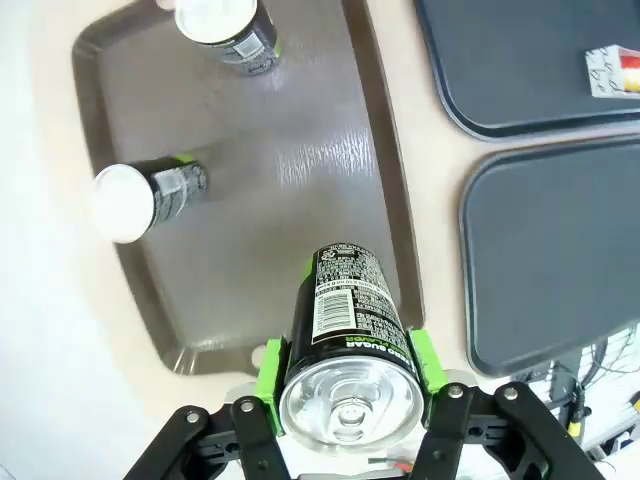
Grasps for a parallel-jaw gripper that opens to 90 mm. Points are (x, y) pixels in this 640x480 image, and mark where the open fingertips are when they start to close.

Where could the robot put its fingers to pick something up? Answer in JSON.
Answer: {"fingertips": [[125, 148], [159, 240]]}

